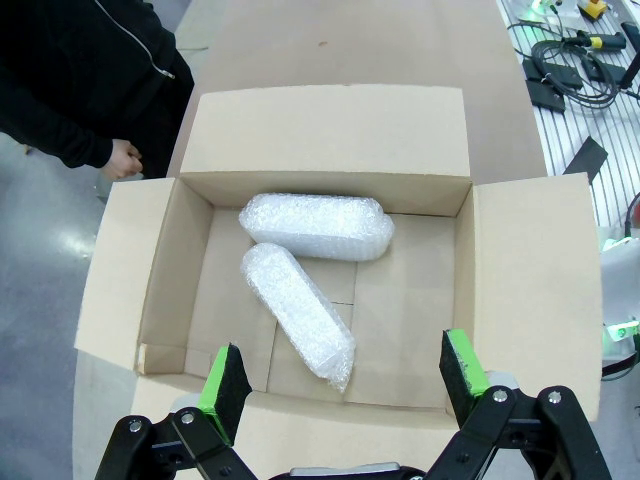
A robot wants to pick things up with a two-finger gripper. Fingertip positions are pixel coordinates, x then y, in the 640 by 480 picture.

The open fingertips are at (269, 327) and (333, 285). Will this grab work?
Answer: Yes

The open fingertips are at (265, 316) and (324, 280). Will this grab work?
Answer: Yes

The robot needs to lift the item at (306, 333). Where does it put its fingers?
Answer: [[279, 333], [333, 292]]

